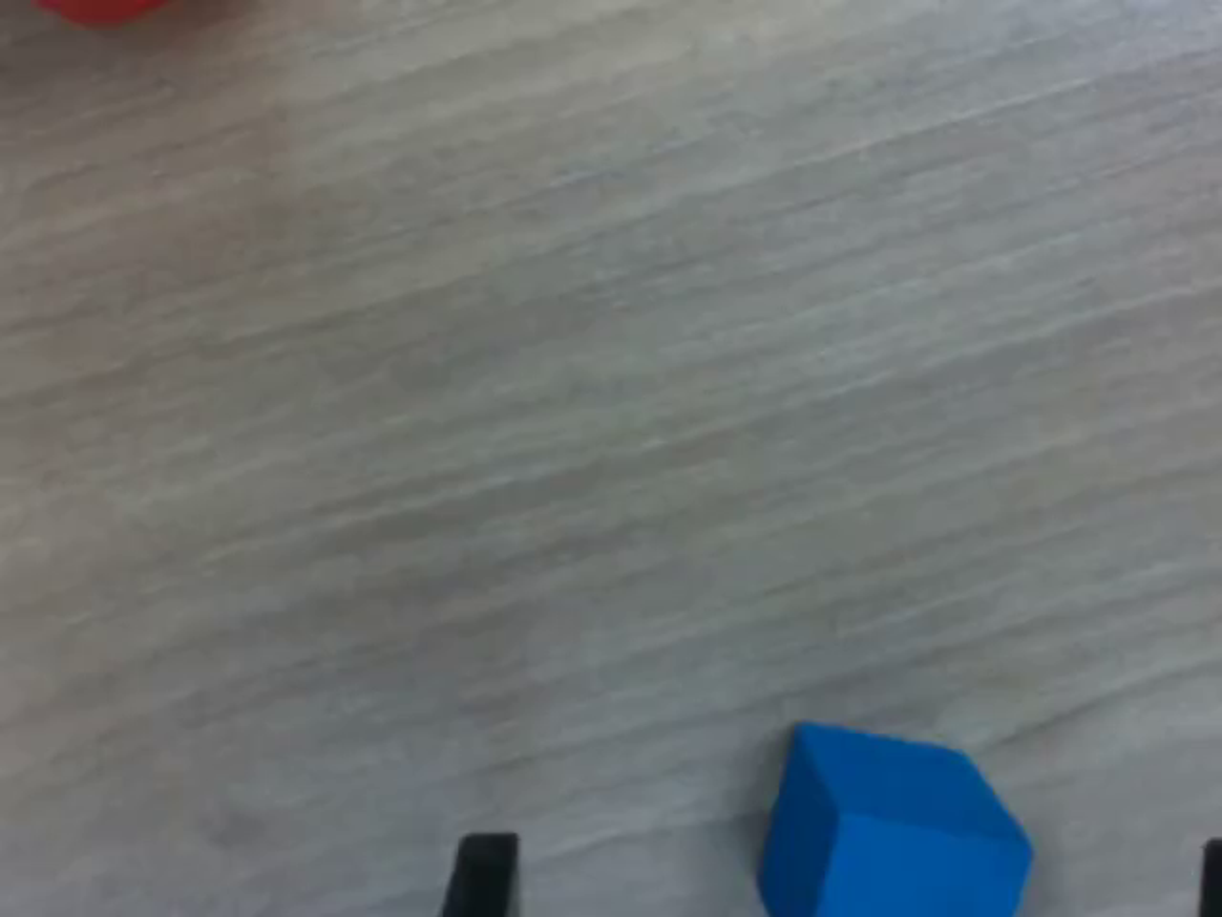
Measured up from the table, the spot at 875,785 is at 0.6 inches.
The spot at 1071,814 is 0.0 inches above the table.
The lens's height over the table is 6.0 inches.
